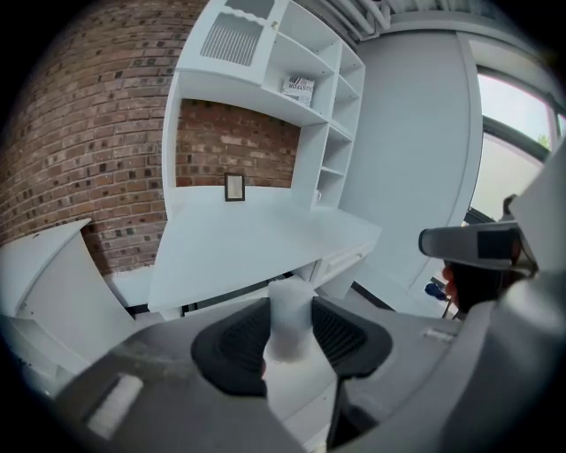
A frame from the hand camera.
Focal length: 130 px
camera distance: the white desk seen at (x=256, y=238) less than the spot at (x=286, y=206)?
Yes
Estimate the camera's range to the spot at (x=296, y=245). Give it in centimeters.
38.6cm
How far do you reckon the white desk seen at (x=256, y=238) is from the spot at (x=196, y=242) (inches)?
6.5in
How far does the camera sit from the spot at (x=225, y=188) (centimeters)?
64.5cm
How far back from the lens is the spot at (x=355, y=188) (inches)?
42.1in
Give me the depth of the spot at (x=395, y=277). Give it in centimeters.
87.0cm
